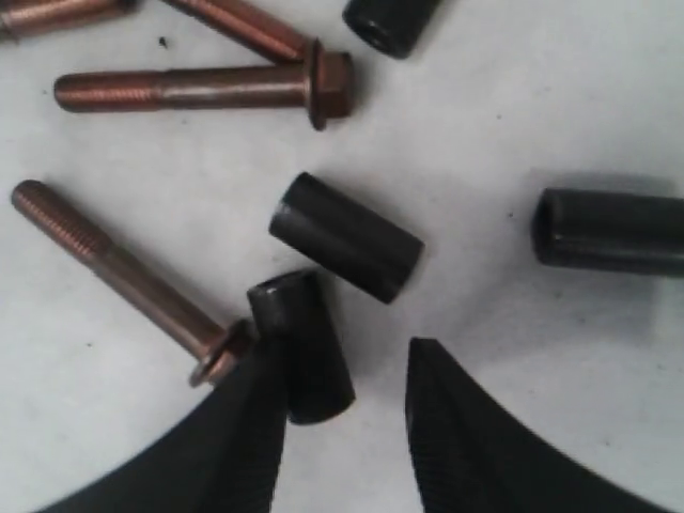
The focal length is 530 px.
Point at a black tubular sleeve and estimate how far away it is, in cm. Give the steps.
Pixel: (305, 346)
Endpoints: (278, 275), (324, 420)
Apparent size = sqrt((324 - 278)^2 + (420 - 275)^2) = 152 px
Actual size ≈ 3.5 cm
Distance = focal length * actual size / apparent size = 530 * 3.5 / 152 = 12.2 cm
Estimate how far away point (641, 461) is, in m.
0.136
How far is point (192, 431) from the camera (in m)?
0.078
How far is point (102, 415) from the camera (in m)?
0.149
